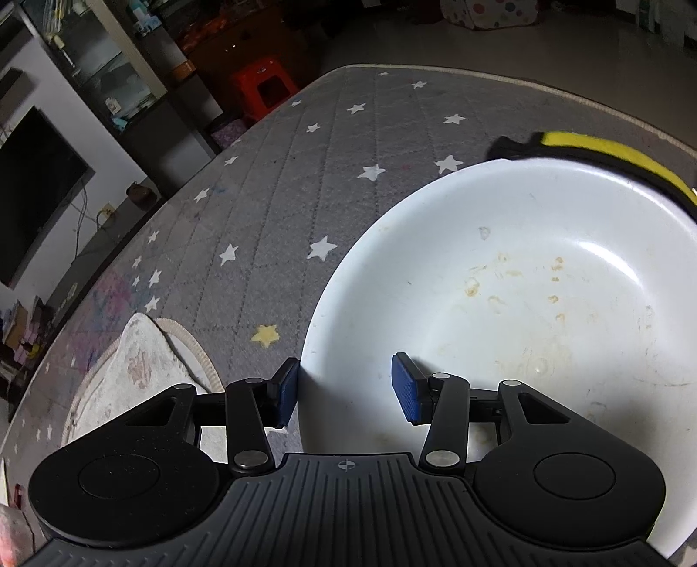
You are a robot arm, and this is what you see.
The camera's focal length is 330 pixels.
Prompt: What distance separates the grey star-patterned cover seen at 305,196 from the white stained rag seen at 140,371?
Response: Approximately 231 millimetres.

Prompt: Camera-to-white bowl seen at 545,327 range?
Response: Approximately 144 millimetres.

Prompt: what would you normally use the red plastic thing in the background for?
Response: sitting on

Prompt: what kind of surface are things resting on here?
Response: they're on a grey quilted cover with a pattern of little stars.

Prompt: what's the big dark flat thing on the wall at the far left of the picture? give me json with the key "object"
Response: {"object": "tv"}

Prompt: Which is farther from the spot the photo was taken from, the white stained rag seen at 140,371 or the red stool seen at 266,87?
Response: The red stool.

